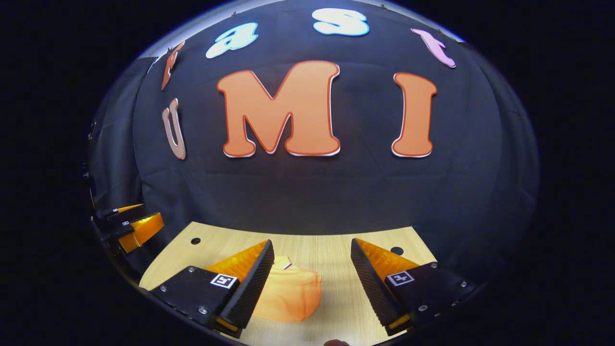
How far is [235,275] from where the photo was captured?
76 millimetres

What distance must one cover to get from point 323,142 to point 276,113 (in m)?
0.155

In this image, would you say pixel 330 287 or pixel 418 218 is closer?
pixel 330 287

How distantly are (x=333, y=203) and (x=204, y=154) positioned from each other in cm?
49.1

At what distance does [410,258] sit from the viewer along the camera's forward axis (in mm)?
375

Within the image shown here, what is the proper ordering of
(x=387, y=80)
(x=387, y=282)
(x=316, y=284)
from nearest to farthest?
(x=387, y=282), (x=387, y=80), (x=316, y=284)

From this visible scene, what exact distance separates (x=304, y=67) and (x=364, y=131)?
0.846 feet

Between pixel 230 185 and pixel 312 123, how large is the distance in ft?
1.190

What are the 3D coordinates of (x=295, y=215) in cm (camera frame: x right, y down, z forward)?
(-4.8, 15.4, 53.4)

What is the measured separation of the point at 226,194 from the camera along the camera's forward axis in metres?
0.520

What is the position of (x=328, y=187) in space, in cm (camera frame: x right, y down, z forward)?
(6.0, 3.7, 46.7)

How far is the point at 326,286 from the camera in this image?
33.3 cm

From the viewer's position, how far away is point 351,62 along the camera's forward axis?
29.3 cm

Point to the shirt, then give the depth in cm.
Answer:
(288,293), 30.5 cm

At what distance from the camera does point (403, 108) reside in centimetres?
33.5

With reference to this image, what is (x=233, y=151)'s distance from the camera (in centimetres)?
43.3

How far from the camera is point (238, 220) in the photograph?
574 mm

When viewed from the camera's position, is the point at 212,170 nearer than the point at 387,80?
No
